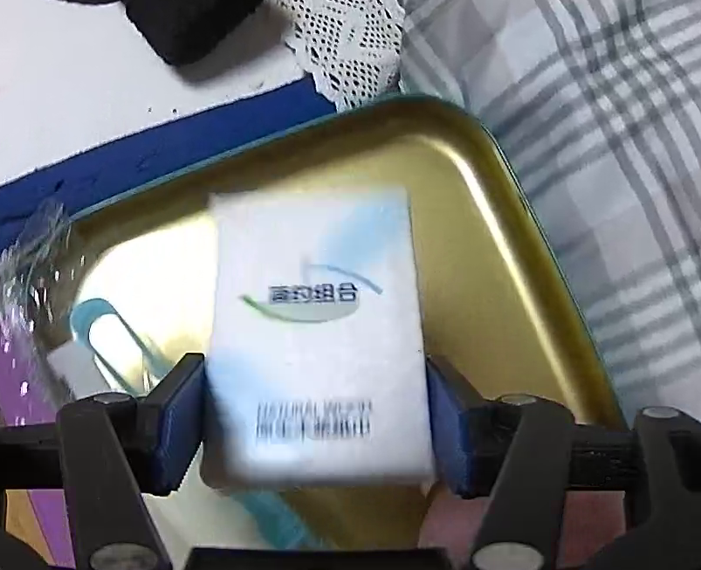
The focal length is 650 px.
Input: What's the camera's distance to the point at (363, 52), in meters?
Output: approx. 0.293 m
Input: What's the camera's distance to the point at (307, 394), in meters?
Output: approx. 0.128 m
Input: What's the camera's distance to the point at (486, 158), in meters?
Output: approx. 0.263 m
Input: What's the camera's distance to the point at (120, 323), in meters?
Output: approx. 0.198 m
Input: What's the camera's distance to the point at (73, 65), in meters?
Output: approx. 0.294 m
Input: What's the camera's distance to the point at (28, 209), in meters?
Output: approx. 0.274 m
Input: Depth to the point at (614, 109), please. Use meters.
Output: approx. 0.234 m
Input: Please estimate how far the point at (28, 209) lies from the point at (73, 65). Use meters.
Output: approx. 0.079 m
